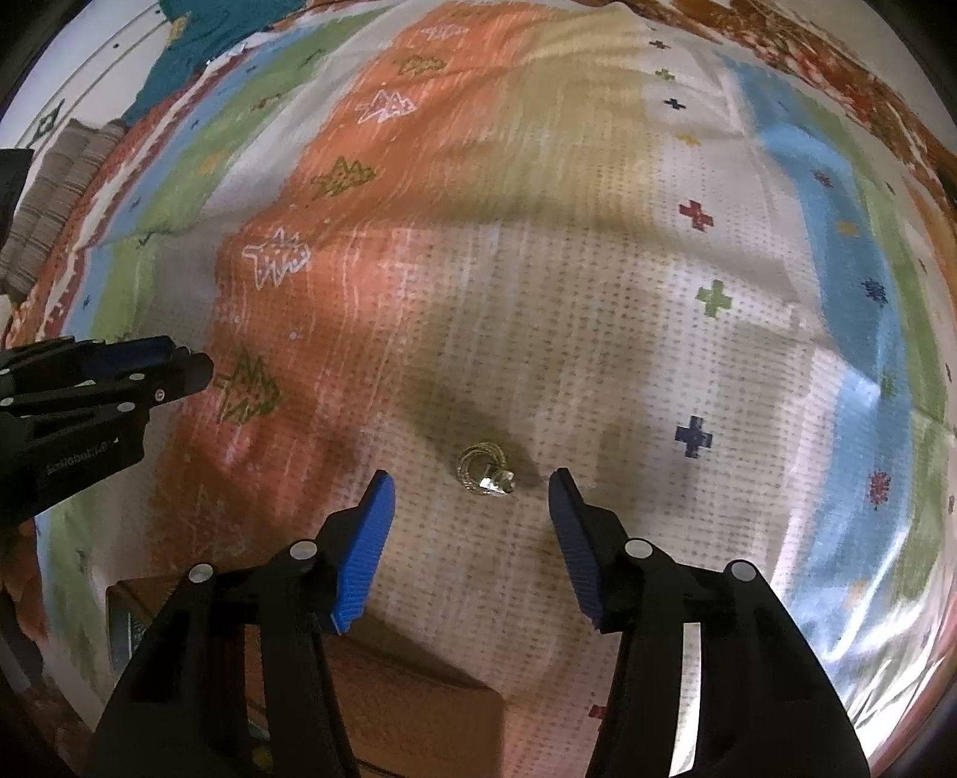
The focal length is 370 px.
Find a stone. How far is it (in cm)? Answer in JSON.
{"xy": [484, 471], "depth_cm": 12.9}
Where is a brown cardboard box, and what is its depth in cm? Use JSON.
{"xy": [413, 699], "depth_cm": 9.8}
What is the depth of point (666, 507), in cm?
11.5
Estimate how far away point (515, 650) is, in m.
0.111
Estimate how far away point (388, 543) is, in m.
0.126
